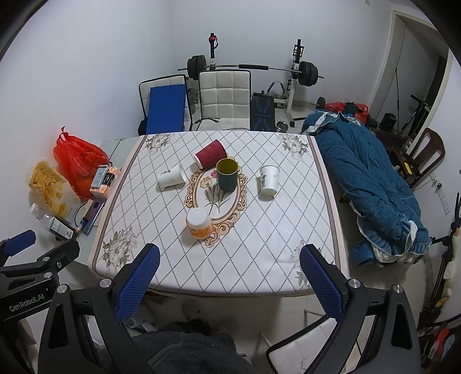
Input: If an outpainting tool extended the scene outward past the white paper cup at pixel <268, 180>, away from the white lid, which border would grow, left or right?
Output: Right.
Input: If pixel rows were numbered from the bottom of the photo upward, which of the white lid or the dark red ribbed cup at pixel <209, 153> would sit on a higher-numbered row?
Output: The dark red ribbed cup.
Input: Which of the white lid or the white paper cup at pixel <268, 180> does not have the other one to its left, from the camera's view?
Output: The white lid.
